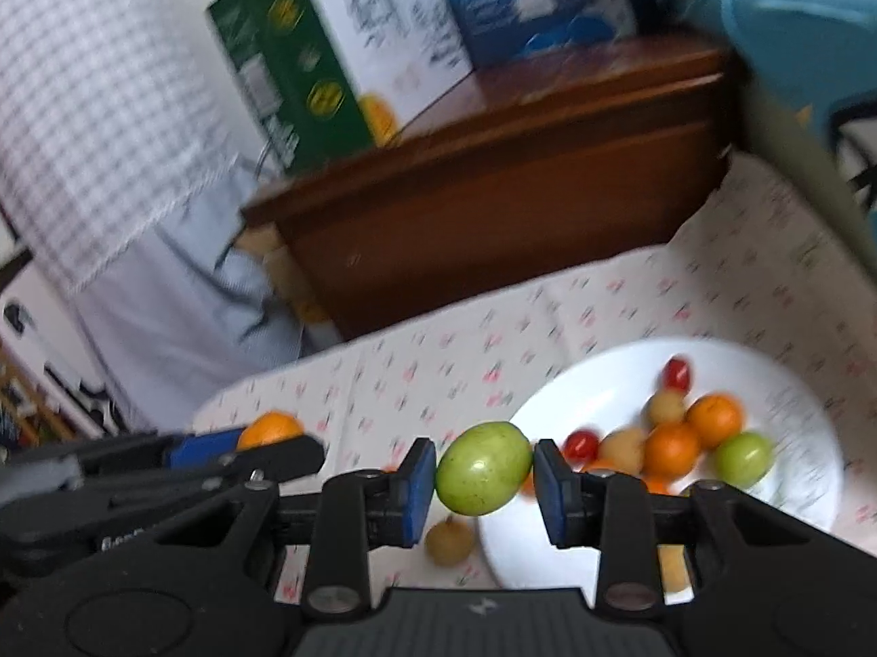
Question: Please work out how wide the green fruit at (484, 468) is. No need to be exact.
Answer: 3cm

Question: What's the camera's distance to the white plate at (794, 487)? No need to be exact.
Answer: 22cm

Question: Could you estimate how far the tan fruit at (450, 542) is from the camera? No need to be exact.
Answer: 27cm

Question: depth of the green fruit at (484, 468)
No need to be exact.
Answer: 14cm

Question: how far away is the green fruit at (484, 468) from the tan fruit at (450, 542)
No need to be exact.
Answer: 15cm

